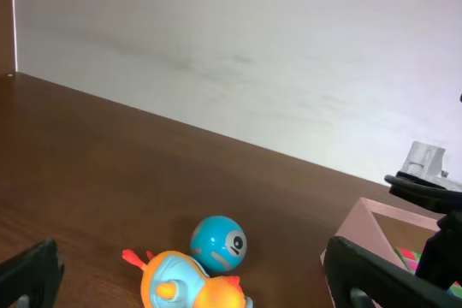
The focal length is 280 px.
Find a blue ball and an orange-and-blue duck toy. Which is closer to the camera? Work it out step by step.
Blue ball: at (218, 239), depth ≈ 27.2 cm
Orange-and-blue duck toy: at (179, 287), depth ≈ 22.1 cm
Depths: 22.1 < 27.2
Closer to the camera: orange-and-blue duck toy
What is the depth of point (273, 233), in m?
0.378
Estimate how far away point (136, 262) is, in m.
0.282
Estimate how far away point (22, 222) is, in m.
0.297
